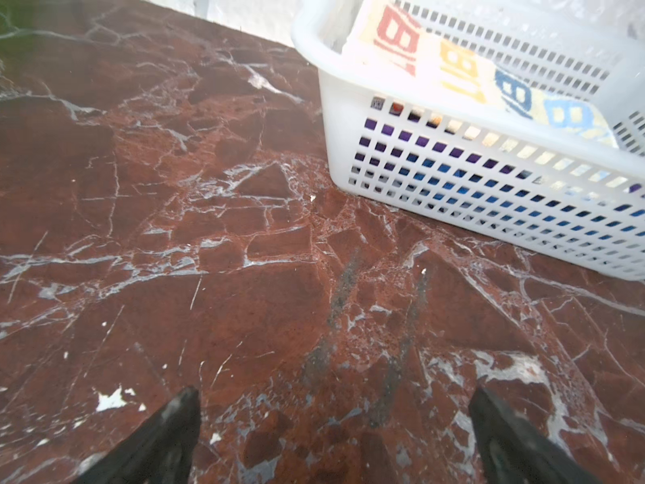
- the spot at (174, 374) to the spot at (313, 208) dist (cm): 13.5
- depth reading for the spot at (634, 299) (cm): 22.2
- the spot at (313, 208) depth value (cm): 21.8
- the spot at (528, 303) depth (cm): 20.2
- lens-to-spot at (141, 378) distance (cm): 13.9
